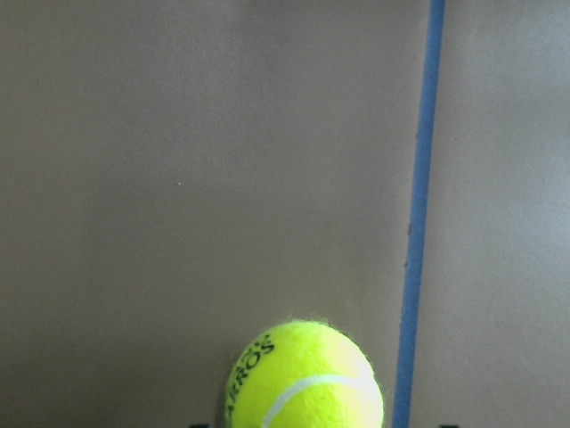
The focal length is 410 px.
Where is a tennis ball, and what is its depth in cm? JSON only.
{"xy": [304, 376], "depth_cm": 15.7}
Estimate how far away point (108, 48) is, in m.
0.21
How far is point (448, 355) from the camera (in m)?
0.24
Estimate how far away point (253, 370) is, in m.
0.16
